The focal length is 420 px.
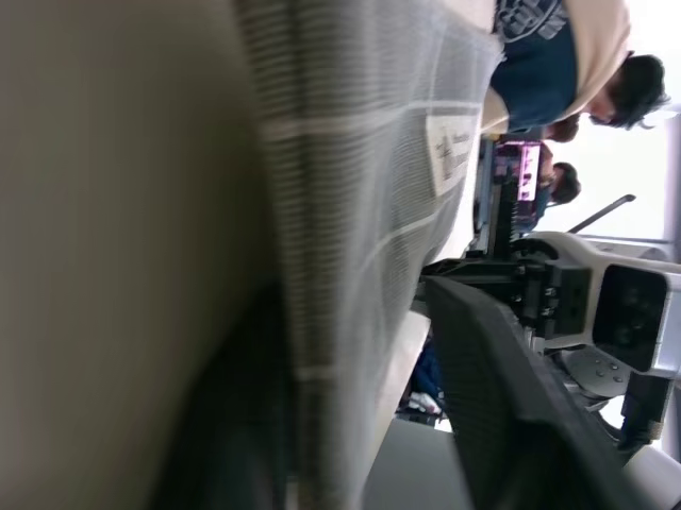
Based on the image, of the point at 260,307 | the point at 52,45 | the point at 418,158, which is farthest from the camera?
the point at 418,158

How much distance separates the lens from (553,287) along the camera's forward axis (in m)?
0.20

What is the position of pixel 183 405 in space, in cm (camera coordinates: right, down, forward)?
(-2.5, 2.4, 6.7)

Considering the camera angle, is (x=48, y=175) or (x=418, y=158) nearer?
(x=48, y=175)

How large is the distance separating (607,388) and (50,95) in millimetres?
403

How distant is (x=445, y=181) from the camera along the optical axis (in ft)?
0.50

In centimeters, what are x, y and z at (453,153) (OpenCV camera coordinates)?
(4.1, -3.7, 14.9)

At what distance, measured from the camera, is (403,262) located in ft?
0.41

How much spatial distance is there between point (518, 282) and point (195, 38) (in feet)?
0.61

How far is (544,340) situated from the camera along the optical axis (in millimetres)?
202

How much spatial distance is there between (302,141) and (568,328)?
0.619 feet

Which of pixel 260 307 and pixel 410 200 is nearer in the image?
pixel 260 307

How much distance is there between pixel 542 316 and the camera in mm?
200

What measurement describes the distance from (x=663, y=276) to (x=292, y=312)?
178 mm

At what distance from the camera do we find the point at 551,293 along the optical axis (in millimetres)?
196

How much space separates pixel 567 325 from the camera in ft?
0.66

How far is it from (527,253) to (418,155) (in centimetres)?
13.6

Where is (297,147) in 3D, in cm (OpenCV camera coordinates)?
(-0.6, -1.6, 6.1)

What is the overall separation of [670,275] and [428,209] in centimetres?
11.4

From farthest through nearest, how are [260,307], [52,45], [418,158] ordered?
[418,158] > [260,307] > [52,45]

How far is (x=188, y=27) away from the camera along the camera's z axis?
0.07 metres

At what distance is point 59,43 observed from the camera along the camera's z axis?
0.05 m
